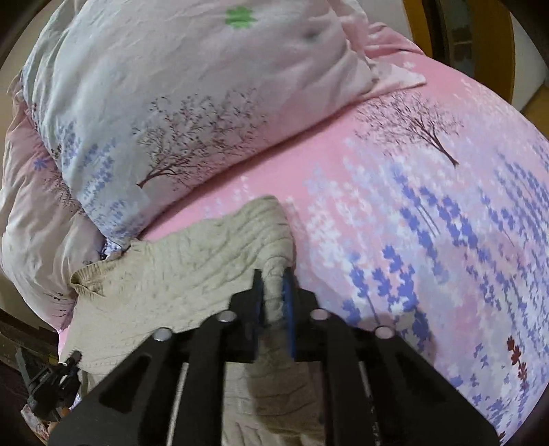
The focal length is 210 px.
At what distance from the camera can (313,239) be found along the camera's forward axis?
137 millimetres

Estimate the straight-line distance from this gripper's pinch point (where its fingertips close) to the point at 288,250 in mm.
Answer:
25

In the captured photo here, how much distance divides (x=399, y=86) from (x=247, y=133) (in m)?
0.182

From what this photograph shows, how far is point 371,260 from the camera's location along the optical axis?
0.369 ft

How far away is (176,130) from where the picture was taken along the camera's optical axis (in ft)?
0.491

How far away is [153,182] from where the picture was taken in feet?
0.595

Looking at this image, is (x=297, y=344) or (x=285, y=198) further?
(x=285, y=198)

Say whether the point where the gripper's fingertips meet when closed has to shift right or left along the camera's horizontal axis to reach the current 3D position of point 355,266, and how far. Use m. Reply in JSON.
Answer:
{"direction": "right", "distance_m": 0.046}

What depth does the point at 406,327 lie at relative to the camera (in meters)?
0.086

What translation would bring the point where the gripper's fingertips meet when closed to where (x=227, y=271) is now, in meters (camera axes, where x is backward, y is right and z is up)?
(-0.012, -0.033, 0.004)

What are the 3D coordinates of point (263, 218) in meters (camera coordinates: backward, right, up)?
(-0.131, -0.007, 0.004)

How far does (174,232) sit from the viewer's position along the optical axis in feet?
0.650

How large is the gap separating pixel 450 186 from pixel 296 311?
0.424ft

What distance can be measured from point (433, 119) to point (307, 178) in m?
0.137

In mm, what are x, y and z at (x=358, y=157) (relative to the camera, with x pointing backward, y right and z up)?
(-151, 66, 53)

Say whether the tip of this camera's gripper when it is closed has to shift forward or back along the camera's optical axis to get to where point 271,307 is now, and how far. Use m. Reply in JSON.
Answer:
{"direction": "back", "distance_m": 0.025}

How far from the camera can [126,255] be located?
0.778 feet

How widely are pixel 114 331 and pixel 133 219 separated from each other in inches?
5.79

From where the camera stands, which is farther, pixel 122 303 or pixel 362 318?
pixel 122 303

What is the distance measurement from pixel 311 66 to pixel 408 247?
0.516 feet

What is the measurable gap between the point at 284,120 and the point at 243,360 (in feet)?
0.572

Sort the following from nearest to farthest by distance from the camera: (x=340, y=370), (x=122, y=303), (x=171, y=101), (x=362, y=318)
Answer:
(x=340, y=370) → (x=362, y=318) → (x=171, y=101) → (x=122, y=303)

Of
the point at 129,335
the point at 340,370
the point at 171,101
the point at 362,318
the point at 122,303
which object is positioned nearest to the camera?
the point at 340,370

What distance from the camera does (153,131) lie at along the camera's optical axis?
14.5 cm

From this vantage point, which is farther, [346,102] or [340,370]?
[346,102]

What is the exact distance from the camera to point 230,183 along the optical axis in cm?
20.4

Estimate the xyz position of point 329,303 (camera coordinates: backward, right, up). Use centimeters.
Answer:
(-11.3, 3.2, -4.5)
